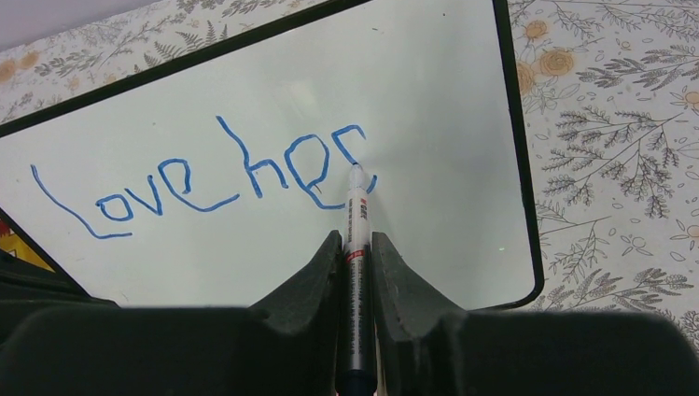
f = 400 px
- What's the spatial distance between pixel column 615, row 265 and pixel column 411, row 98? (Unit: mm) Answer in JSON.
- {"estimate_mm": 209}
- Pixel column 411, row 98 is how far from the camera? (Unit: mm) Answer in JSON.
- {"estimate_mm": 187}
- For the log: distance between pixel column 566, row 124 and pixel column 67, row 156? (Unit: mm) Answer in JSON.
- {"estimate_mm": 347}
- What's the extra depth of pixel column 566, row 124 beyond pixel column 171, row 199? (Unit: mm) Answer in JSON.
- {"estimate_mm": 95}
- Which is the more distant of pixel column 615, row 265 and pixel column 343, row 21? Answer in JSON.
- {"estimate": "pixel column 615, row 265"}
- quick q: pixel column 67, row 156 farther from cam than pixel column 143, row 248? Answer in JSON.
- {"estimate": false}
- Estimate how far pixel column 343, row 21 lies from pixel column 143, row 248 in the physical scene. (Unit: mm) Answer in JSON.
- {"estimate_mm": 182}
